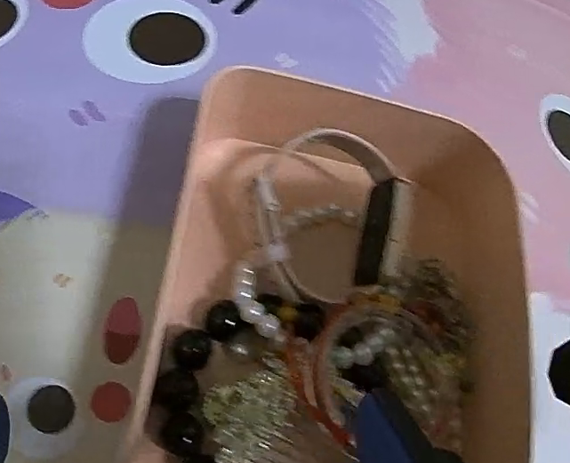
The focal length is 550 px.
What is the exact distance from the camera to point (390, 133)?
230mm

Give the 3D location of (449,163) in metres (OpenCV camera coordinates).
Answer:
(0.074, -0.030, 0.237)

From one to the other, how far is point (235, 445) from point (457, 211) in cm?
14.4

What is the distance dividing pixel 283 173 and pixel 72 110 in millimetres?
100

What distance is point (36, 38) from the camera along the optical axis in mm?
247

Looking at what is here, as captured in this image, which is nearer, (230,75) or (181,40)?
(230,75)

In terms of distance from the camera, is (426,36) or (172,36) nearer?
(172,36)

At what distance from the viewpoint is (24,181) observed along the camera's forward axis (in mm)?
210

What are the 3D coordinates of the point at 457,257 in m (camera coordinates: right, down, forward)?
(0.077, 0.011, 0.236)

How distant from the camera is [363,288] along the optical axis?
21.0cm

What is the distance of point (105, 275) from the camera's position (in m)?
0.201

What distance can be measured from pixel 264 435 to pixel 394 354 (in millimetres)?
60

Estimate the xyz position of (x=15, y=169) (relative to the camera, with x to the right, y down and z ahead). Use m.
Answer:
(-0.113, -0.028, 0.212)

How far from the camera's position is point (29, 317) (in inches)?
7.34

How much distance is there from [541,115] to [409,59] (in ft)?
0.304

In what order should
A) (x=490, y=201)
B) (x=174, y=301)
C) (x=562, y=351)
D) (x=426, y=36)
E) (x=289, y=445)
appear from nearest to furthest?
(x=562, y=351) < (x=289, y=445) < (x=174, y=301) < (x=490, y=201) < (x=426, y=36)

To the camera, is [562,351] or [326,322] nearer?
[562,351]

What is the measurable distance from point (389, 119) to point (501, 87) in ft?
0.441

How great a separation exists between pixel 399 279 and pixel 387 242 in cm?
2.3

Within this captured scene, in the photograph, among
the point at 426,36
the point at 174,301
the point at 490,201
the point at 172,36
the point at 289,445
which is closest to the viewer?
the point at 289,445

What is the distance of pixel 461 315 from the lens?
21.8cm

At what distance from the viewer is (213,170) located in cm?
23.0

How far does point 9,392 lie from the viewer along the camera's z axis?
0.172 meters
